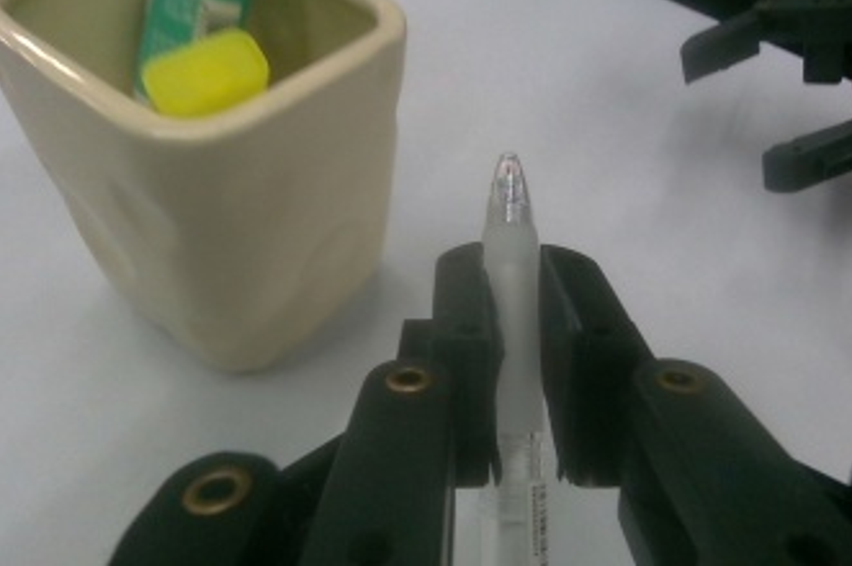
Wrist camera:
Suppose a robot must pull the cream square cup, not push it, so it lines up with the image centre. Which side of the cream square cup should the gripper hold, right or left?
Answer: Right
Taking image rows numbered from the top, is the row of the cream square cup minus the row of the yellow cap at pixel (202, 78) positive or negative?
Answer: Positive
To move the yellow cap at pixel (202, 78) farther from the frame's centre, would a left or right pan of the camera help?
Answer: Right
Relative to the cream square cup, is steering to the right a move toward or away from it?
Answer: Away from
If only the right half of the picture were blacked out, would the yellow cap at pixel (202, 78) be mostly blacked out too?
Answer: No
